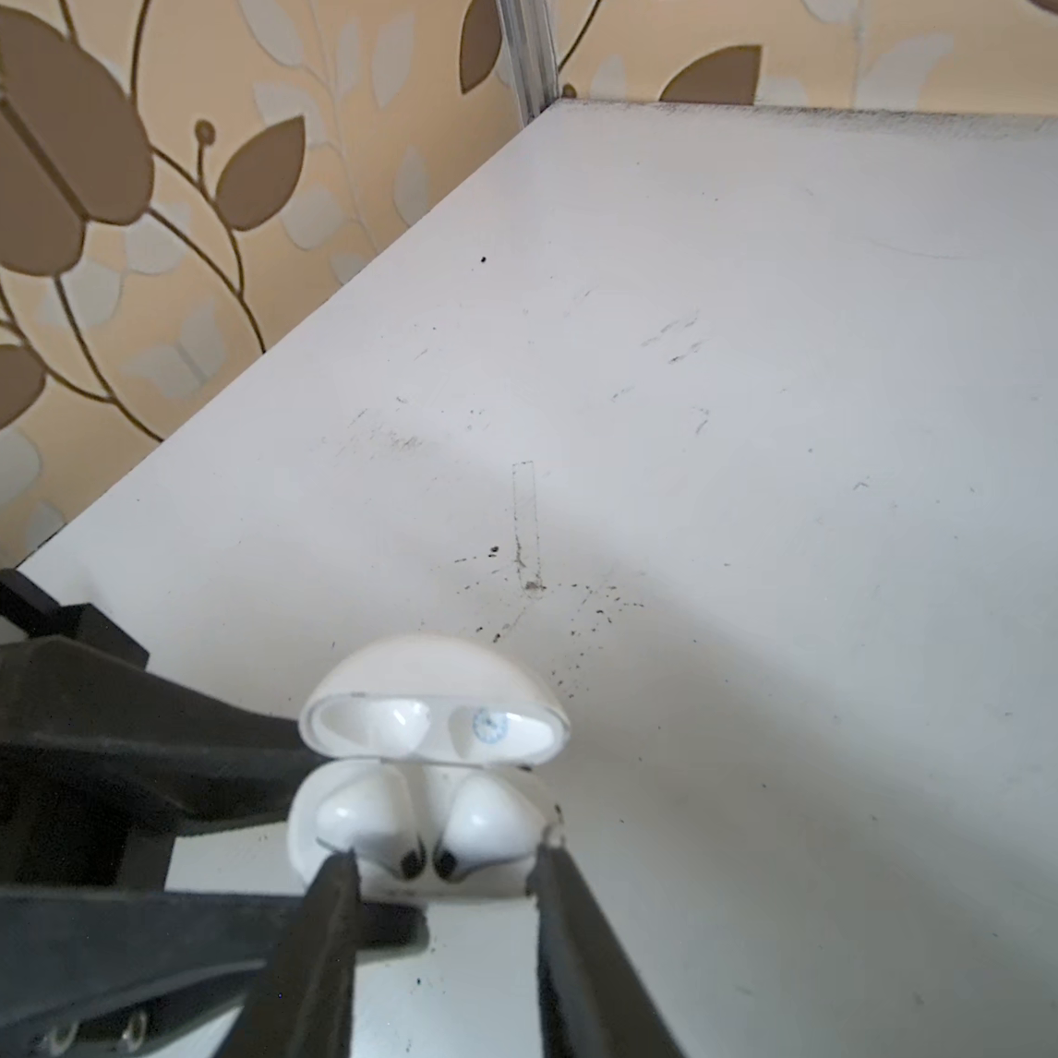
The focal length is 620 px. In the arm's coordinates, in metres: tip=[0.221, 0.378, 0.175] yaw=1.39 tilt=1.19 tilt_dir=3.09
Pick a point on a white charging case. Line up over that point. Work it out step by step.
White charging case: at (403, 883)
Where the gripper would land: (456, 901)
Gap right in the picture ≈ -0.008 m
Gap up in the picture ≈ 0.002 m
Picture right, in the arm's axes = (cos(yaw), sin(yaw)) = (cos(1.39), sin(1.39)) = (0.180, 0.984)
Picture up, in the arm's axes = (-sin(yaw), cos(yaw)) = (-0.984, 0.180)
Move = gap right × picture right + gap up × picture up = -0.008 × (0.180, 0.984) + 0.002 × (-0.984, 0.180) = (-0.003, -0.008) m
Target = tip + move = (0.221, 0.378) + (-0.003, -0.008) = (0.218, 0.370) m
Distance to move = √((-0.003)² + (-0.008)²) = 0.009 m
Already lined up (within 0.02 m)? 0.009 < 0.02, so yes
